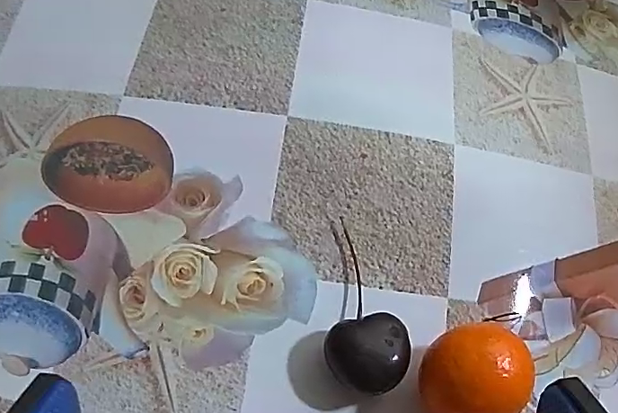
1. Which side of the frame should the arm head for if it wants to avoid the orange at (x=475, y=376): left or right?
Left.
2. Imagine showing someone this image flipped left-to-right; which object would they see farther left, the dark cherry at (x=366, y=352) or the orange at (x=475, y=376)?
The orange.
